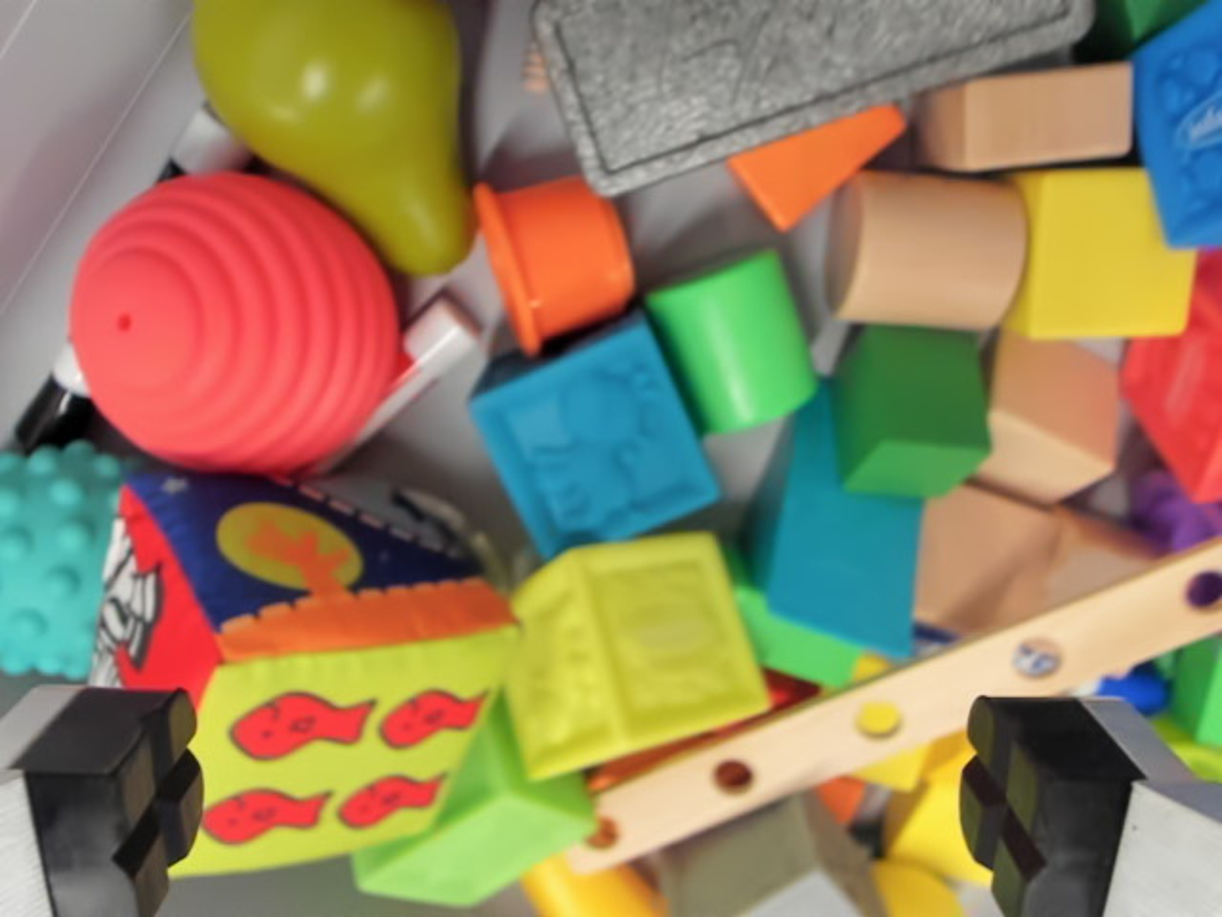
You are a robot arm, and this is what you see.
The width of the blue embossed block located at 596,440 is 2 in.
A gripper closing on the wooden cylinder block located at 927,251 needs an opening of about 2 in.
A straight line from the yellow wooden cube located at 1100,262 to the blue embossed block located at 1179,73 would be 2 in long.
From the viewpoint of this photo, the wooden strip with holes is 11 in away.
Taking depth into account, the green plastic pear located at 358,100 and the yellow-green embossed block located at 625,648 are 6 in apart.
